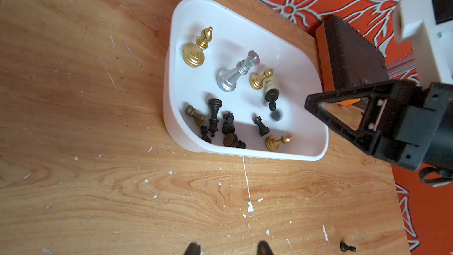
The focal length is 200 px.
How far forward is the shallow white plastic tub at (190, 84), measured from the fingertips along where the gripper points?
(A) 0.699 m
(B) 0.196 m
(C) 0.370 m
B
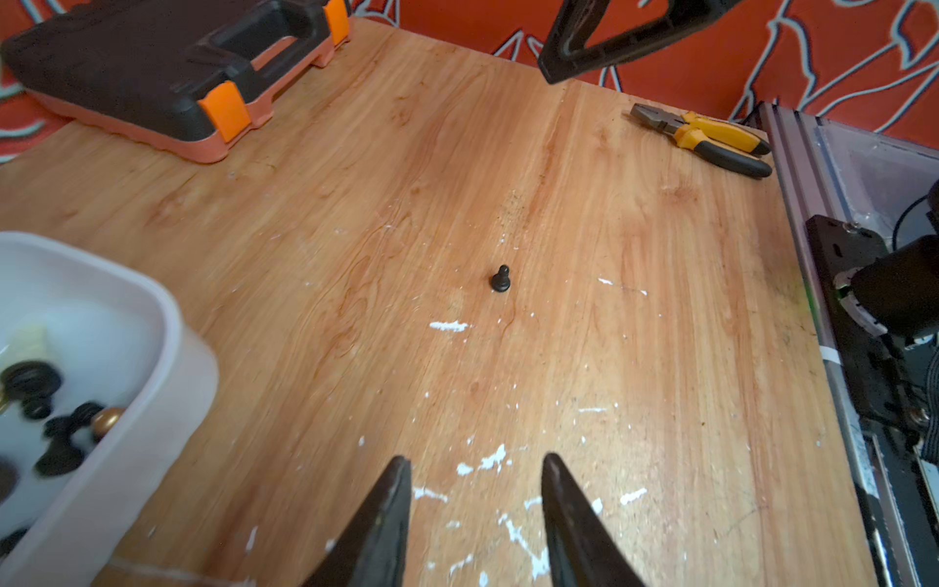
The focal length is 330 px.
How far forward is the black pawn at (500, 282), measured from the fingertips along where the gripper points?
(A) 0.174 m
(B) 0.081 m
A
